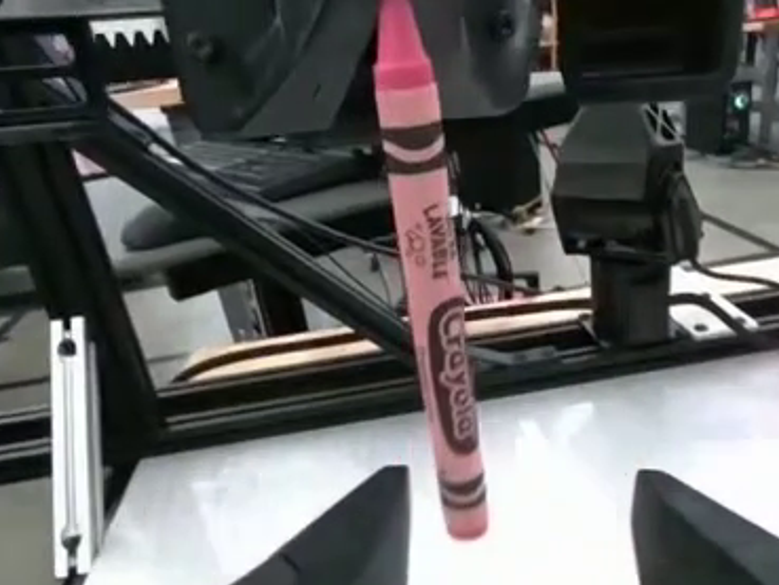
Prompt: What is the pink crayon's position relative to the fingertips, in the tool frame? Give it in millimeters. Tell me briefly.
Response: Move 14mm to the left, 35mm up and 5mm forward.

